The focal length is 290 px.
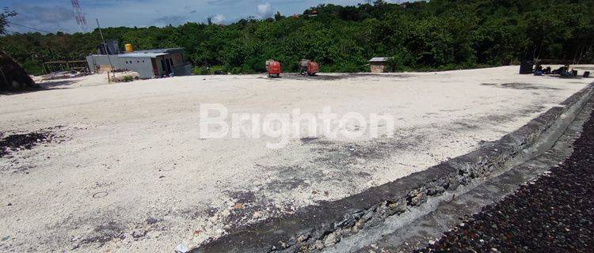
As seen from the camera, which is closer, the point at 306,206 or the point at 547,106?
the point at 306,206

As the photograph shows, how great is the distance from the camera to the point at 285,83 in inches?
632

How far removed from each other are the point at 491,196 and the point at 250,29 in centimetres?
4836

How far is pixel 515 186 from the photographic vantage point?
480 centimetres

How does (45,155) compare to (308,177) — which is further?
(45,155)

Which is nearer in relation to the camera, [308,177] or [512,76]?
[308,177]

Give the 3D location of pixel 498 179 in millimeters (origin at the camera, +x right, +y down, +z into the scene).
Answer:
(3483, 910, 5047)

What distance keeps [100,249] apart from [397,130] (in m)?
6.23

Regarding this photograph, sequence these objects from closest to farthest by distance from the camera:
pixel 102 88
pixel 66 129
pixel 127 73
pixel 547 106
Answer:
1. pixel 66 129
2. pixel 547 106
3. pixel 102 88
4. pixel 127 73

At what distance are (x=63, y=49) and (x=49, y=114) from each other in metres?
39.0

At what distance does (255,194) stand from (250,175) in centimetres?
69

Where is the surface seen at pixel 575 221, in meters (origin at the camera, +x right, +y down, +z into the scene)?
(3.61, 1.24, 3.79)

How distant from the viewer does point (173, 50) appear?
88.3 ft

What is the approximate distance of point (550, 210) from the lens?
4043 millimetres

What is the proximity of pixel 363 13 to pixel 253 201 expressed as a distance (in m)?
59.0

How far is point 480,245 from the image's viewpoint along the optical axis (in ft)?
11.1

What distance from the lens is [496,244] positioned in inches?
133

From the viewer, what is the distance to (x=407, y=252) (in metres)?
3.36

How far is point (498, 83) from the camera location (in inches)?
578

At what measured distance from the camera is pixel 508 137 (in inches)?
236

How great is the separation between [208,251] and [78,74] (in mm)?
28654

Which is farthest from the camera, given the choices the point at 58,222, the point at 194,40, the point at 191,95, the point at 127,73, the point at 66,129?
the point at 194,40

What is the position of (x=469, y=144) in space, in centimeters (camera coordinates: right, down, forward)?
(355, 37, 601)
